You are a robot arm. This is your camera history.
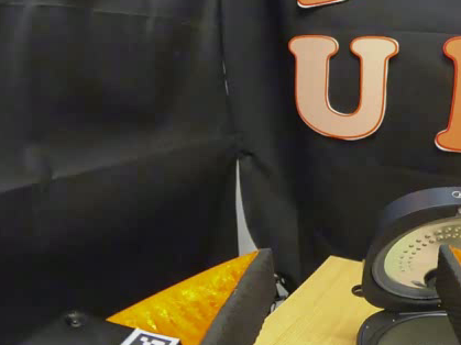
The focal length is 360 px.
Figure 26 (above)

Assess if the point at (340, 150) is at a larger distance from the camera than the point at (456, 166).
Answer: Yes.
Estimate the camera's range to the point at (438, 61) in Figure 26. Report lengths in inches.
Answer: Roughly 26.2 inches.
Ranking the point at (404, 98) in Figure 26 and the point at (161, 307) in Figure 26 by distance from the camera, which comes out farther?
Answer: The point at (404, 98) in Figure 26.
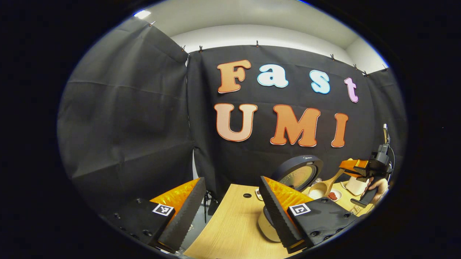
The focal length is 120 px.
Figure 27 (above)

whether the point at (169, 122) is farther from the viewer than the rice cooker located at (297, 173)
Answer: Yes.
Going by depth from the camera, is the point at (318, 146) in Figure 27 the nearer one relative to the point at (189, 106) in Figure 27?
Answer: Yes.
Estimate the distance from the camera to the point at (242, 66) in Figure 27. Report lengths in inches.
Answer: Roughly 31.9 inches.
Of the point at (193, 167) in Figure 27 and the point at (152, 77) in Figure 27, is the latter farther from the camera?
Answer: No.
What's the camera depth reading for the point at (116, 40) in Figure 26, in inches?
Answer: Roughly 30.1 inches.
